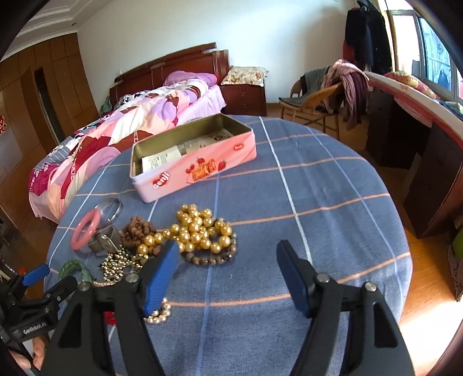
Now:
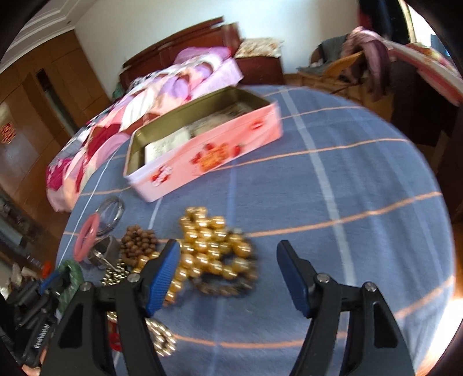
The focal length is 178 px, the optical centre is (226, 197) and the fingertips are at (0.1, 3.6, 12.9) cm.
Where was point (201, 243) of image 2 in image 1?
[195, 226]
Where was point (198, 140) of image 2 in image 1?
[193, 155]
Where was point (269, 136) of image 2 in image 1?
[248, 156]
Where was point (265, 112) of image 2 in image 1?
[246, 137]
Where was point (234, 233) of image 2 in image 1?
[220, 220]
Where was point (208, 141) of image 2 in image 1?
[199, 157]
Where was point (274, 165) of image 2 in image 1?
[249, 177]
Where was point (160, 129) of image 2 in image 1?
[155, 145]
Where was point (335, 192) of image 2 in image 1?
[297, 195]
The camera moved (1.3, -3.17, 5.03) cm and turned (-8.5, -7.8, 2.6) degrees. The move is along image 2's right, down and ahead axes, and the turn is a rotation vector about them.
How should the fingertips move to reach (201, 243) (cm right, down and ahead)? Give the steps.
In image 1: (195, 226)
Lens distortion: small
With the camera's turn undone = (195, 226) rotated by (8.5, 7.8, -2.6) degrees = (221, 200)
Disparity in y = 200 − 243 = -43 px
Pixels from centre = 200 − 197 = 3 px
Depth = (focal length × move down − pixels from centre × move ahead) ÷ disparity = (178 × (-3.17) − 3 × 5.03) ÷ (-43) = (-564.26 − 15.09) ÷ (-43) = -579.35 ÷ (-43) = 13.5 cm
Right of the camera = (x − centre x) × depth ÷ focal length = (201 − 226) × 13.5 ÷ 178 = -1.9 cm
Down from the camera = (y − centre y) × depth ÷ focal length = (243 − 197) × 13.5 ÷ 178 = 3.5 cm
From the fingertips = (right, down, depth) − fingertips = (-1.9, 3.5, 13.5) − (0.1, 3.6, 12.9) = (-2.0, -0.1, 0.6) cm
Between the fingers? maybe
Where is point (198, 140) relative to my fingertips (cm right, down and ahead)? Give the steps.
In image 1: (193, 155)
Lens distortion: small
With the camera's turn undone = (193, 155) rotated by (8.5, 7.8, -2.6) degrees = (214, 128)
Disparity in x = 214 − 198 = 16 px
Pixels from centre = 214 − 226 = -12 px
Depth = (focal length × move right − pixels from centre × move ahead) ÷ disparity = (178 × 1.3 − (-12) × 5.03) ÷ 16 = (231.4 − (-60.36)) ÷ 16 = 291.76 ÷ 16 = 18.2 cm
Right of the camera ≈ -2.9 cm
Down from the camera ≈ -6.1 cm
From the fingertips = (right, down, depth) − fingertips = (-2.9, -6.1, 18.2) − (0.1, 3.6, 12.9) = (-3.0, -9.7, 5.3) cm
Between the fingers? no
